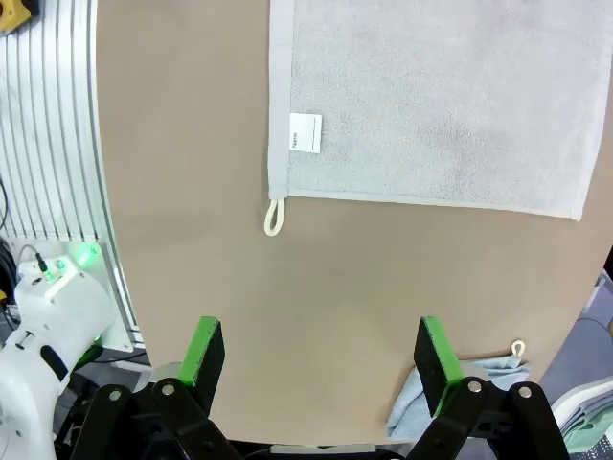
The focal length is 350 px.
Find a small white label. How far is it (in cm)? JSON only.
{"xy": [305, 125], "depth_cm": 27.6}
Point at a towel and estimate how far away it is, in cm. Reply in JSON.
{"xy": [471, 104], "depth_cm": 26.2}
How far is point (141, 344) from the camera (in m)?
0.60
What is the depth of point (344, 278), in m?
0.35
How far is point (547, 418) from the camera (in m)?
0.08
